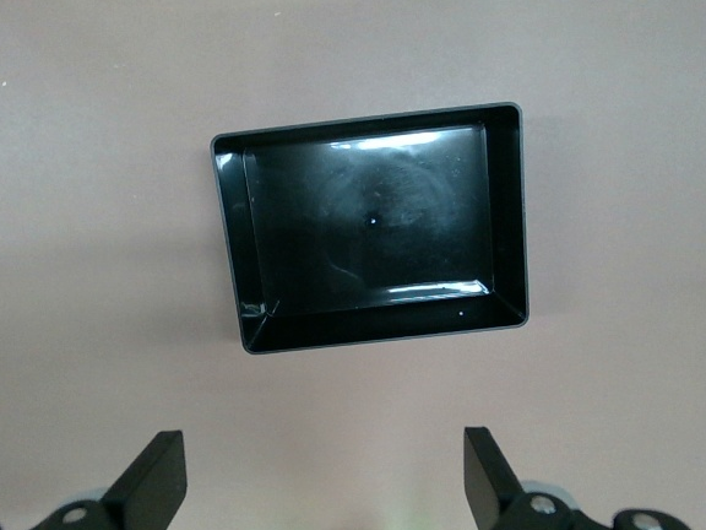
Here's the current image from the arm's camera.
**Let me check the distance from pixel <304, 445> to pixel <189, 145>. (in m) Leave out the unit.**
0.435

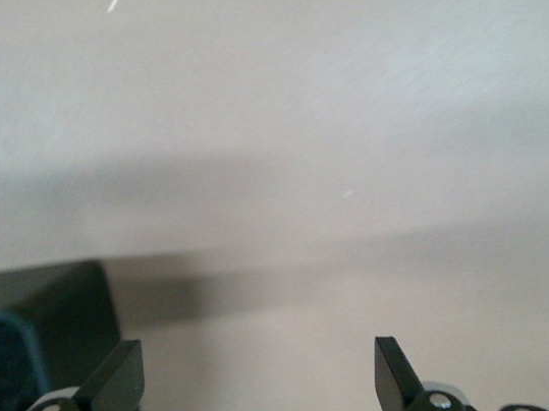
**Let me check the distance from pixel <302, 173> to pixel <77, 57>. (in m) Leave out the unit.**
0.161

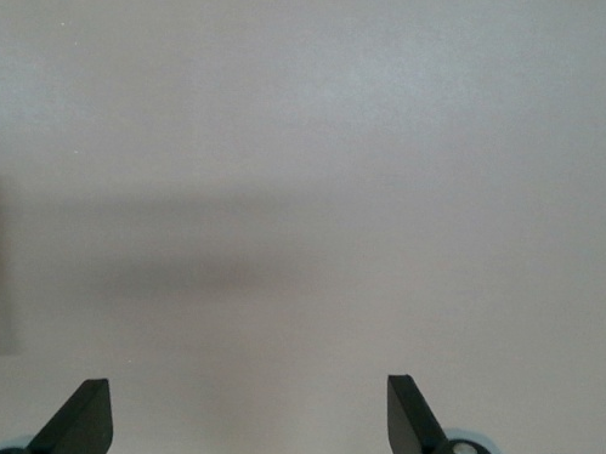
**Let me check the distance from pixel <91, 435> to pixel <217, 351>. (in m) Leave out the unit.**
0.519

